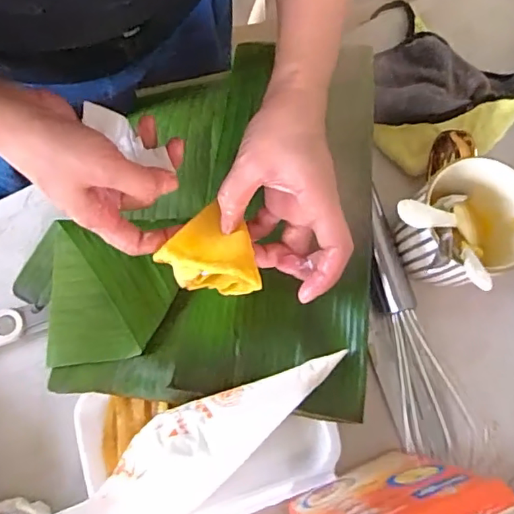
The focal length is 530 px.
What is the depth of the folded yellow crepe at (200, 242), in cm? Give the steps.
Opposite edges: (189, 220), (259, 290)
Actual size ≈ 7.1 cm
Apparent size = √((259 − 189)² + (290 − 220)²) = 99 px
Distance = focal length × actual size ÷ apparent size = 530 × 7.1 ÷ 99 = 38.0 cm
